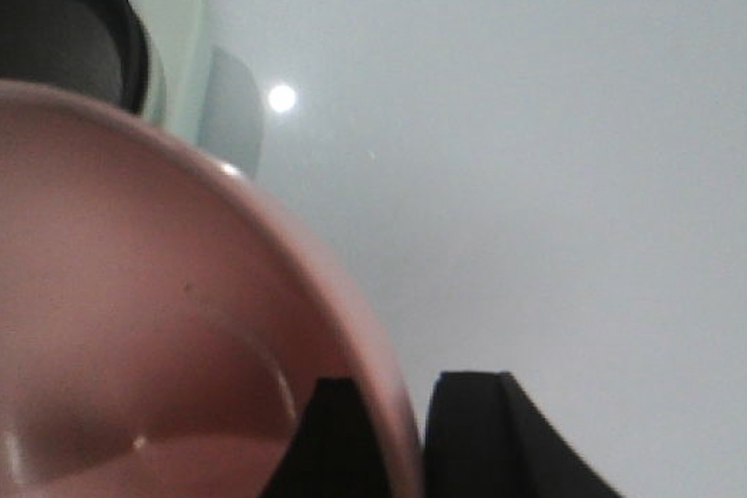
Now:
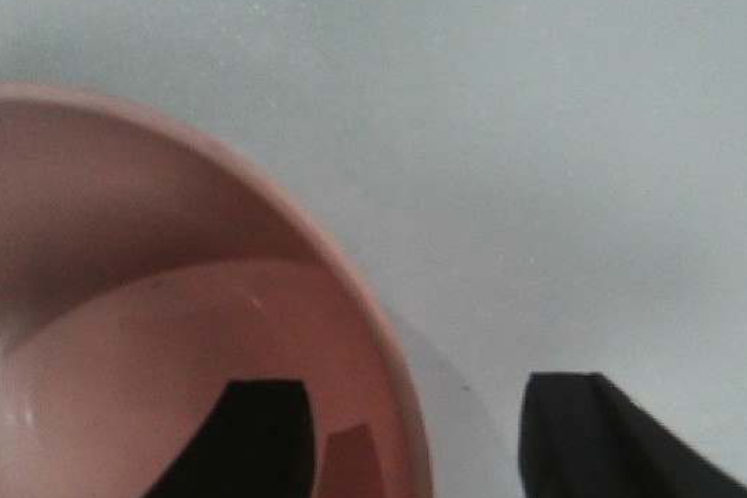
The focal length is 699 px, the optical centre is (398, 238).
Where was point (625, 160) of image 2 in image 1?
[564, 399]
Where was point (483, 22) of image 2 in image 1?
[492, 323]
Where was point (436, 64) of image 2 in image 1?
[468, 343]
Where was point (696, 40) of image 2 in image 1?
[598, 340]
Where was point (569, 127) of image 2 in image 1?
[535, 379]
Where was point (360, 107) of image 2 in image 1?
[429, 362]
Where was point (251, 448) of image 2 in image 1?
on the gripper
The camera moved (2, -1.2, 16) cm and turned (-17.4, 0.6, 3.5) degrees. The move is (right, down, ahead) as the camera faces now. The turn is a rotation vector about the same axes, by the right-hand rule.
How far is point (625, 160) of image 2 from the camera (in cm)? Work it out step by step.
Same point in image 1: (564, 399)
Lens distortion: small
Corrected for the turn = (564, 399) rotated by (17.4, -0.6, -3.5) degrees = (556, 174)
Parallax in x = 556 - 625 = -69 px
Pixels from centre = 556 - 398 = 158 px
Depth = (focal length * move right - pixels from centre * move ahead) / parallax = (699 * 2 - 158 * 16) / (-69) = (1398 - 2528) / (-69) = -1130 / (-69) = 16.4 cm
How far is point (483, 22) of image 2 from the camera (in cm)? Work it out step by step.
Same point in image 1: (492, 323)
Lens distortion: small
Corrected for the turn = (492, 323) rotated by (17.4, -0.6, -3.5) degrees = (484, 103)
Parallax in y = 103 - 22 = 81 px
Pixels from centre = 103 - 238 = -135 px
Depth = (focal length * move down - pixels from centre * move ahead) / parallax = (699 * (-1.2) - (-135) * 16) / 81 = (-838.8 - (-2160)) / 81 = 1321.2 / 81 = 16.3 cm
